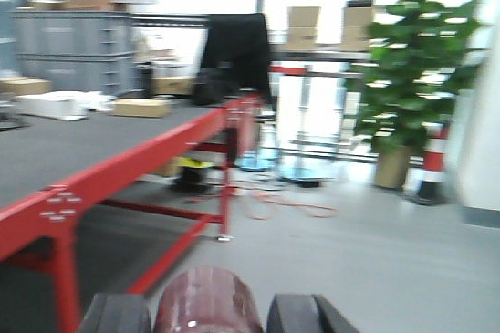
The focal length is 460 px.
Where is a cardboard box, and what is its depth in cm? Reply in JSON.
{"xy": [126, 107], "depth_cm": 188.0}
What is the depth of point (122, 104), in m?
1.876
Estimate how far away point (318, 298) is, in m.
0.116
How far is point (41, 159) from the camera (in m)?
1.302
